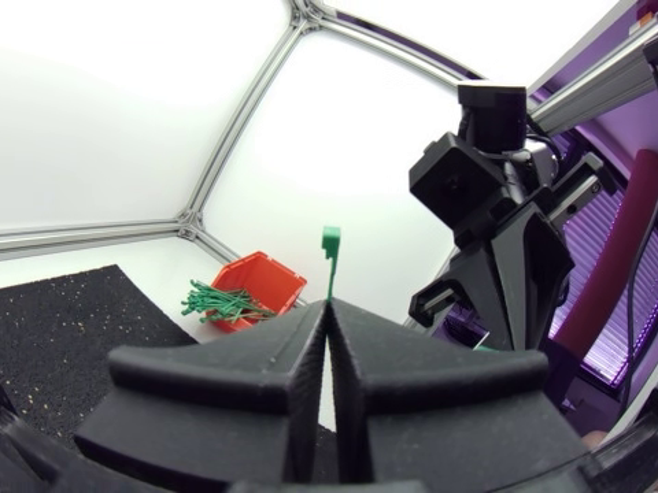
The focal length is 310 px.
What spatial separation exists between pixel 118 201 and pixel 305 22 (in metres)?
0.692

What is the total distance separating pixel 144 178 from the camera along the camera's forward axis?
644 mm

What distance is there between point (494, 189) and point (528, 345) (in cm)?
10.3

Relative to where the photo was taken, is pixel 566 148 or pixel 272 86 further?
pixel 566 148

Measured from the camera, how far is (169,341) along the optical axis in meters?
0.451

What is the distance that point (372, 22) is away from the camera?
0.666 meters

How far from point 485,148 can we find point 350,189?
601 mm

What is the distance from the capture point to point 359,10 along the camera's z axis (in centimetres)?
63.2

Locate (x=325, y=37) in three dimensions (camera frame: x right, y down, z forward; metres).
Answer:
(-0.009, -0.598, 0.749)

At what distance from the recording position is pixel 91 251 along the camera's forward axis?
0.518 meters

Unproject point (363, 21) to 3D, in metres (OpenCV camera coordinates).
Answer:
(0.100, -0.625, 0.698)

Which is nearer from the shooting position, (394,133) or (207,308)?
(207,308)

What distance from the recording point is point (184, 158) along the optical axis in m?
0.739

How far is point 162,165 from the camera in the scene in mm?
679

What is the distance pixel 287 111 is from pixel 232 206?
1.030 feet

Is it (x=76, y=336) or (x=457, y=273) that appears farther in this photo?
(x=76, y=336)

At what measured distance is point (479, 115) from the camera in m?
0.195
